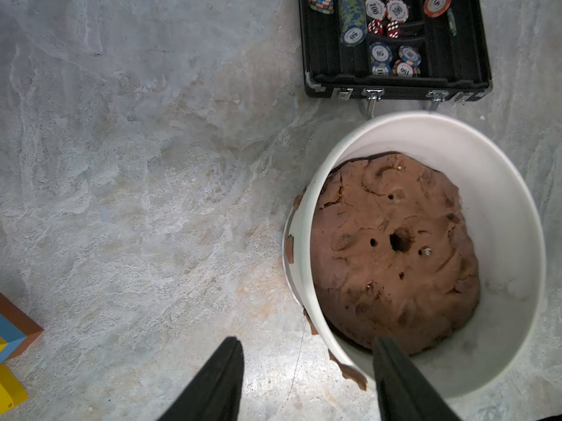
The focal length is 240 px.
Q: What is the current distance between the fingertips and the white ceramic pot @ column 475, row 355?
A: About 174mm
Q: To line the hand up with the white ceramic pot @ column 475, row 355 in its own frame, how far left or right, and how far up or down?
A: Right by 134mm, then down by 94mm
